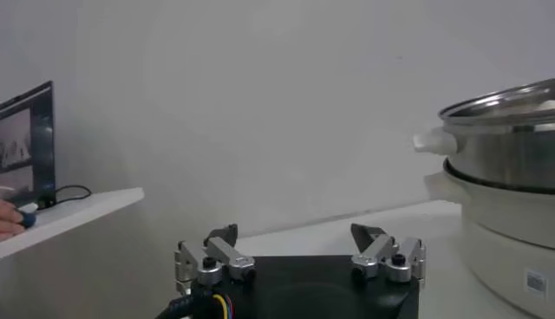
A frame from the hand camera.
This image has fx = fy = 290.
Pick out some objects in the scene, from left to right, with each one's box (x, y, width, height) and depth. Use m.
- white shelf: [0, 188, 144, 70]; 0.357 m
- black cable: [37, 185, 55, 25]; 0.499 m
- white shelf: [236, 201, 293, 118]; 0.356 m
- metal steamer pot: [414, 79, 141, 115]; 0.255 m
- white electric cooker: [414, 80, 141, 239]; 0.260 m

